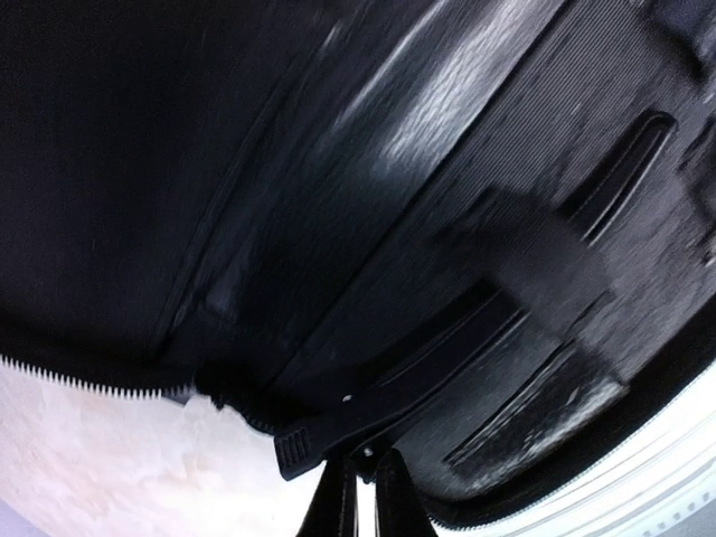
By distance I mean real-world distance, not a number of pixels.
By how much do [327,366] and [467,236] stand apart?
46 millimetres

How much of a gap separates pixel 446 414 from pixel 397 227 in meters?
0.051

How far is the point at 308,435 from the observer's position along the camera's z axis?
0.326 ft

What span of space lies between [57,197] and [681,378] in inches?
6.14

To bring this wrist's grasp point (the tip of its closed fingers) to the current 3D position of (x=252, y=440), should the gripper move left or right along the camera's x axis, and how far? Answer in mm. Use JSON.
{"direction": "left", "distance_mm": 38}

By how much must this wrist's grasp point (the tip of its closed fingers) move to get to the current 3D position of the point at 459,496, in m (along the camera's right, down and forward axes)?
(0.031, 0.022, 0.016)

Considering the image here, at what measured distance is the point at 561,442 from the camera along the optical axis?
0.094 meters

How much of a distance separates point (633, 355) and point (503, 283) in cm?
4.7

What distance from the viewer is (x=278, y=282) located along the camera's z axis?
8.4 centimetres

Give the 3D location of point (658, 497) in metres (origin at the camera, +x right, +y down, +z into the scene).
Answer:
(0.162, 0.123, 0.145)

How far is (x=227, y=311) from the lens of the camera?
0.087 meters

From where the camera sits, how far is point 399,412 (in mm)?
89

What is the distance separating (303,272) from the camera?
0.270 feet

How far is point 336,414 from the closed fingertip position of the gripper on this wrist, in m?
0.015

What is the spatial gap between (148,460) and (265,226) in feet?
0.424

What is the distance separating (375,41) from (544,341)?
0.239 ft

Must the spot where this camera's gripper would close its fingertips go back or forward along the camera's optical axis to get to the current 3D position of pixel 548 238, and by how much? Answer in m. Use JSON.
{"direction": "back", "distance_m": 0.022}

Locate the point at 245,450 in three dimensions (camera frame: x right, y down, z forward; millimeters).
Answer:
(-40, 65, 127)

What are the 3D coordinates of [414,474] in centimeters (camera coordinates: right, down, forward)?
(1.7, 6.2, 10.8)

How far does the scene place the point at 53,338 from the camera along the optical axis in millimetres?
80

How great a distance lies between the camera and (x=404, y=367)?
0.301ft

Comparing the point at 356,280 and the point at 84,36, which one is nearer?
the point at 84,36

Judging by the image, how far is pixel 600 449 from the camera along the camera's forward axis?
89 millimetres
